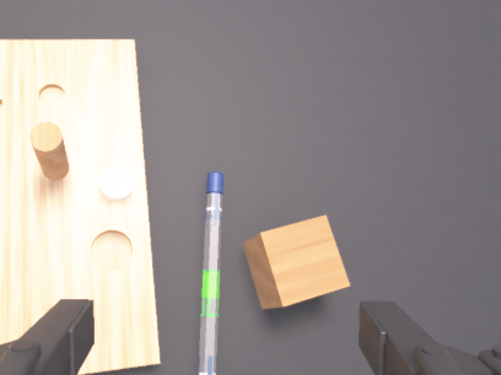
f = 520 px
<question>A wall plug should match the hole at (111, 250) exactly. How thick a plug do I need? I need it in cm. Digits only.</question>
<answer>2.1</answer>
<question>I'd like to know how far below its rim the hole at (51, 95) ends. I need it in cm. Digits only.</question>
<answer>0.5</answer>
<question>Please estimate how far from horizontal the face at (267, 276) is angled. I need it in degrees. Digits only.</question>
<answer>89</answer>
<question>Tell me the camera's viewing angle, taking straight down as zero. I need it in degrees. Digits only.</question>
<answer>21</answer>
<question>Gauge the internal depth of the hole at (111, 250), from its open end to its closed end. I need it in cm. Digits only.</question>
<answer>0.7</answer>
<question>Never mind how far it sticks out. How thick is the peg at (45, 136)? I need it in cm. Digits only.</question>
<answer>1.4</answer>
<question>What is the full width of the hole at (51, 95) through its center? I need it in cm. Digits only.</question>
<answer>1.4</answer>
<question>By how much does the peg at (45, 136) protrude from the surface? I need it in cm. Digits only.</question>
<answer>5.0</answer>
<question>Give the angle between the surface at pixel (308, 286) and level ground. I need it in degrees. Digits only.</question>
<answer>0</answer>
